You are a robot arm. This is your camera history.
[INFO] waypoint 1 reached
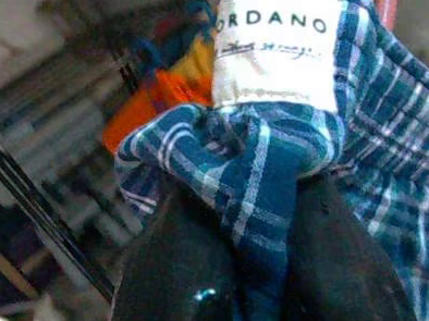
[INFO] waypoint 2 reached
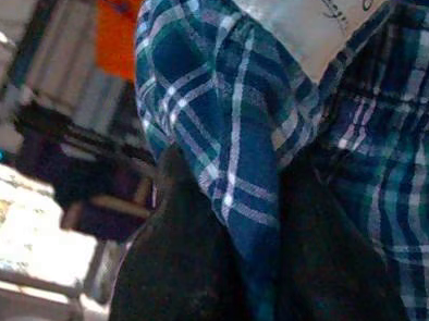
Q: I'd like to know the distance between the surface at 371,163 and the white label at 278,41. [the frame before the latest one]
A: 5.9 cm
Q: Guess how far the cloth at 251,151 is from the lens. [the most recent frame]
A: 6.4 cm
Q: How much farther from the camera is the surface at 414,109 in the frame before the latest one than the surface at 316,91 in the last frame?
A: 4.1 cm
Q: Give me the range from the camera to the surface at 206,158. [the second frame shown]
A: 6.7 cm
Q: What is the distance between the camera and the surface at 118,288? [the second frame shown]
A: 6.0 cm
